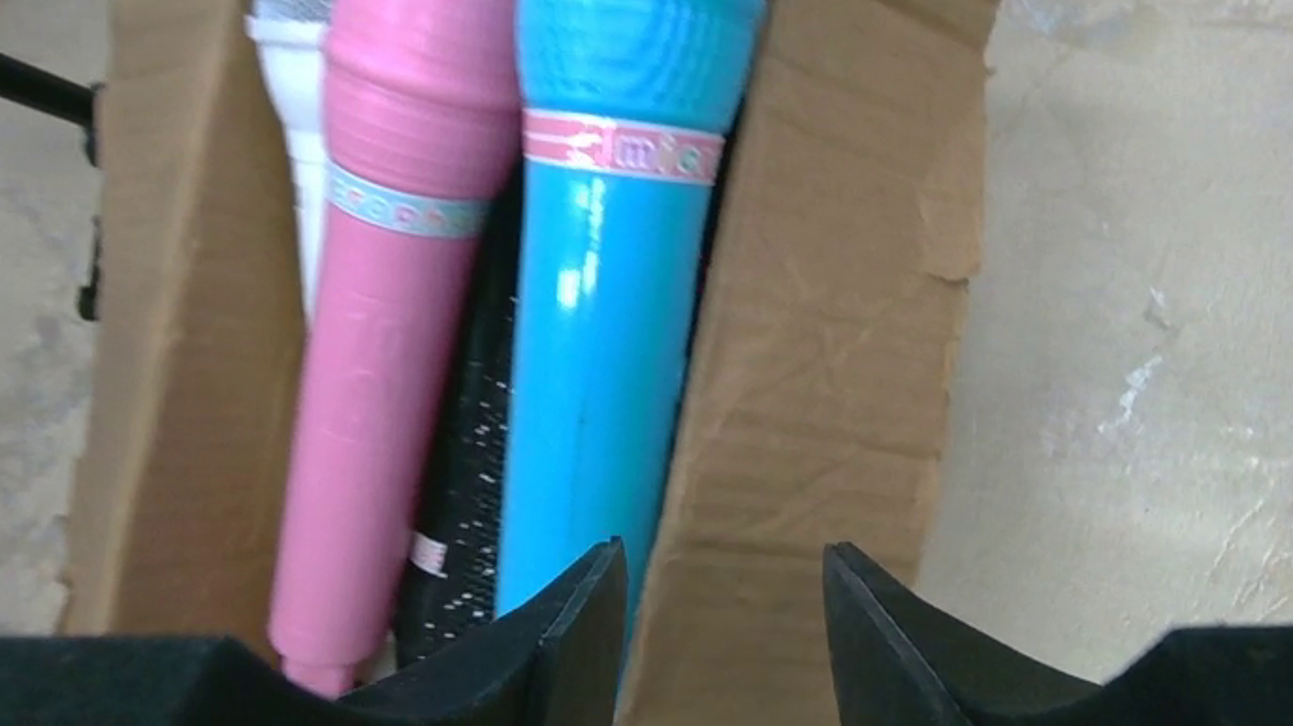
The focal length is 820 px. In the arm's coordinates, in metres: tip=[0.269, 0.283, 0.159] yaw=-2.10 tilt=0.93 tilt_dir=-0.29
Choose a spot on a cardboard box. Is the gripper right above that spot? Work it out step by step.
Cardboard box: at (808, 452)
Going straight down, the gripper lands at: (758, 540)
Offset right in the picture ≈ 0.009 m
Offset up in the picture ≈ 0.018 m
Picture right, in the arm's axes = (cos(yaw), sin(yaw)) = (cos(-2.10), sin(-2.10)) = (-0.505, -0.863)
Picture up, in the arm's axes = (-sin(yaw), cos(yaw)) = (0.863, -0.505)
Move = offset right × picture right + offset up × picture up = 0.009 × (-0.505, -0.863) + 0.018 × (0.863, -0.505) = (0.011, -0.017) m
New position = tip + move = (0.269, 0.283) + (0.011, -0.017) = (0.280, 0.266) m
Length of the move = √(0.011² + (-0.017)²) = 0.02025 m
Lined up (within 0.02 m)? 0.02025 ≥ 0.02, so no
